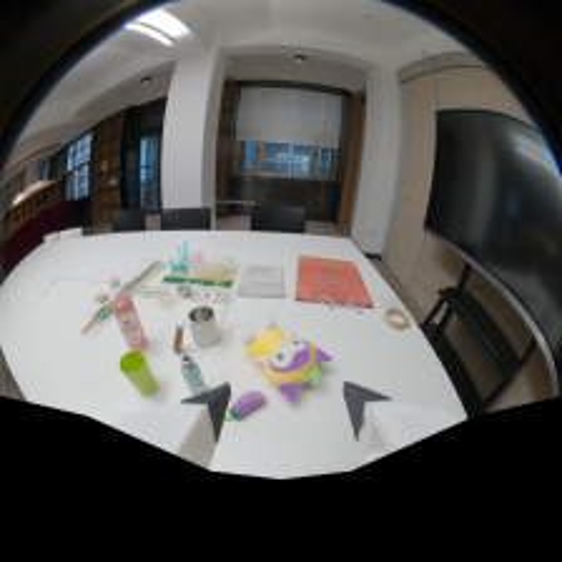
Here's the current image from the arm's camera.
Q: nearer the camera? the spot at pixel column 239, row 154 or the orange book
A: orange book
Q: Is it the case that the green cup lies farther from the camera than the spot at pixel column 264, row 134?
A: no
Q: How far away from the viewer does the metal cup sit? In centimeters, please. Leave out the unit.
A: 52.5
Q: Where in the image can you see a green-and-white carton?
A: no green-and-white carton visible
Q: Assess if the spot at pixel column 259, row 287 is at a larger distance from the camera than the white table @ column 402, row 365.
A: yes
